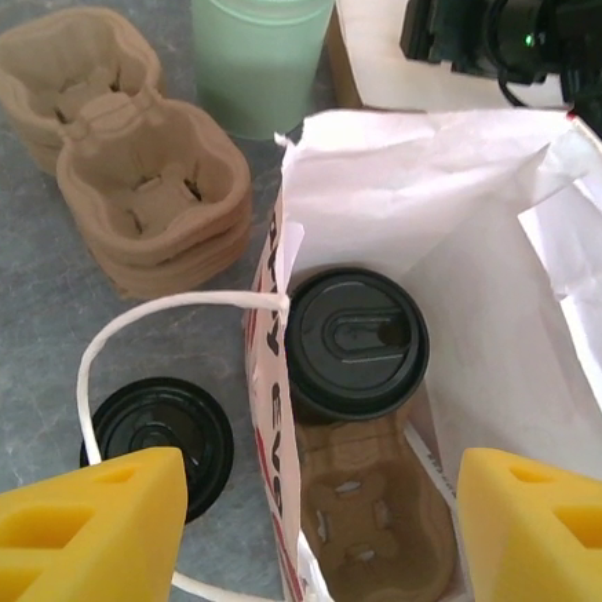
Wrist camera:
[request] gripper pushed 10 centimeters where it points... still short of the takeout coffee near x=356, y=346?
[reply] Yes
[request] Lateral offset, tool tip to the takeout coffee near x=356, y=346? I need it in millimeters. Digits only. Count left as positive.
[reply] -19
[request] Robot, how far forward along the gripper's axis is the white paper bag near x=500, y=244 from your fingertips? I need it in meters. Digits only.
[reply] 0.177
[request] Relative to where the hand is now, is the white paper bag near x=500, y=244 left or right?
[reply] right
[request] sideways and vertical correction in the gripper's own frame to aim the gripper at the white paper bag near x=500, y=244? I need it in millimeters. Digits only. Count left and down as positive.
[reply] (-88, 31)
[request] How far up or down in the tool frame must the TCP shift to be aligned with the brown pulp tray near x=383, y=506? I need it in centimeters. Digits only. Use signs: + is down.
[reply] 24.1
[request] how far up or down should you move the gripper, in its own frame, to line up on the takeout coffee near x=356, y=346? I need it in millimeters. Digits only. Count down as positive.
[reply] 95
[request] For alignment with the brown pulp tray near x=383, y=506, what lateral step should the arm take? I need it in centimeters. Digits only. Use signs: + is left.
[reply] -4.4
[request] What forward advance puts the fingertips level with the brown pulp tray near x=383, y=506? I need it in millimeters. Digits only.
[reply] 201
